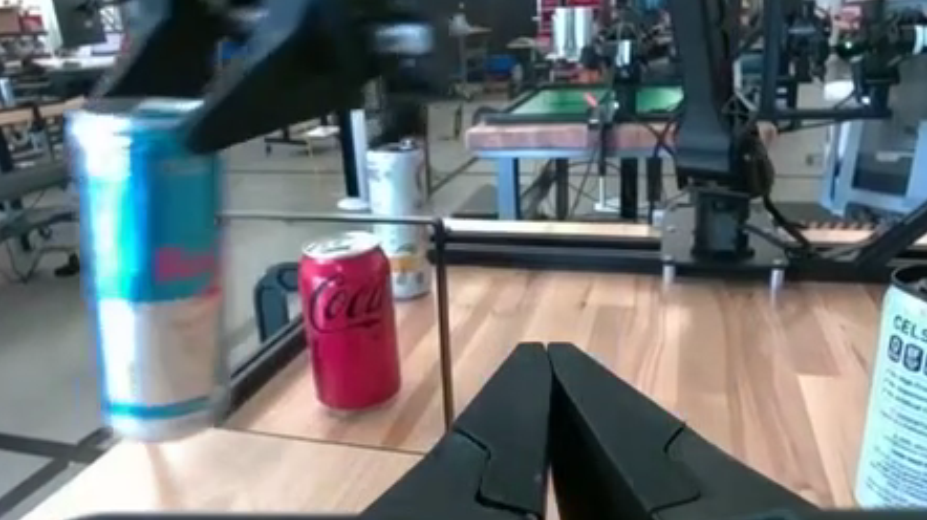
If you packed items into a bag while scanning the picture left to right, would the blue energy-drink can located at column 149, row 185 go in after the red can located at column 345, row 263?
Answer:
No.
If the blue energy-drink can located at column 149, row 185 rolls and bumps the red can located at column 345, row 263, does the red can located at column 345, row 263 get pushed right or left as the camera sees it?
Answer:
Right.
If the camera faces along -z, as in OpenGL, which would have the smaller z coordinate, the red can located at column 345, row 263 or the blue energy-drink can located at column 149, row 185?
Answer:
The red can.
